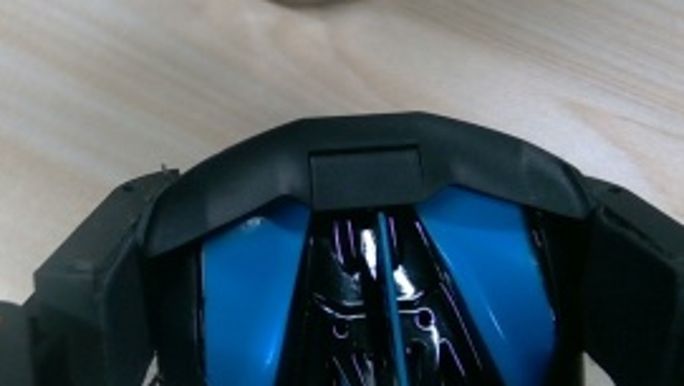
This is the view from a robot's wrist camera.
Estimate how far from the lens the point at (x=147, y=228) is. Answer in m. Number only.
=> 0.076
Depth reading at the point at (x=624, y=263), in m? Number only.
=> 0.076
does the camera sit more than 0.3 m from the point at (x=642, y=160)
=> Nope
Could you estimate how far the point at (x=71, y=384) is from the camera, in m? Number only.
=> 0.066
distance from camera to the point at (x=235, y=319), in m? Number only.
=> 0.074
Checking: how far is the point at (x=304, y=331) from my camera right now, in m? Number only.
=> 0.076
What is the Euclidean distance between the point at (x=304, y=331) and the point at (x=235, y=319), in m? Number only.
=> 0.010
